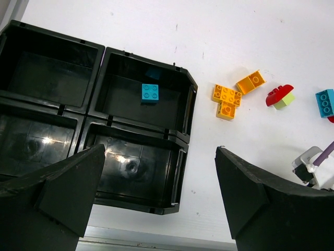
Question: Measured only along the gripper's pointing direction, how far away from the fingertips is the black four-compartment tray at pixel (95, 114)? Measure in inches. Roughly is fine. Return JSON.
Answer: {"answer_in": 5}

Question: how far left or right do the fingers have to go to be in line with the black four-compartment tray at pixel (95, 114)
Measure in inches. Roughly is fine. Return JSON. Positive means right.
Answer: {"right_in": -4}

